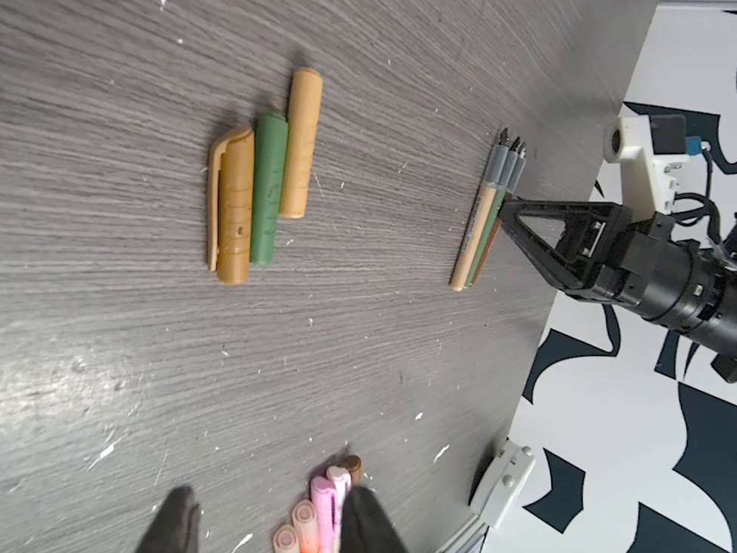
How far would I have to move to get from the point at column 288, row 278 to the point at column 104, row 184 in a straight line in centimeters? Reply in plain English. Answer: The point at column 288, row 278 and the point at column 104, row 184 are 11.2 cm apart.
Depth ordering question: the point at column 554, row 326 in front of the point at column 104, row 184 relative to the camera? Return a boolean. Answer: False
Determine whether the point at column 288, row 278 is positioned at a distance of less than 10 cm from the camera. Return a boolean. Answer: False
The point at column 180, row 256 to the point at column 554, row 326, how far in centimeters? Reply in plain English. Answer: Going straight from the point at column 180, row 256 to the point at column 554, row 326 covers 75.7 cm.
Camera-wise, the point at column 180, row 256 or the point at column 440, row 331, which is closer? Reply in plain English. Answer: Of the point at column 180, row 256 and the point at column 440, row 331, the lower depth value goes to the point at column 180, row 256.
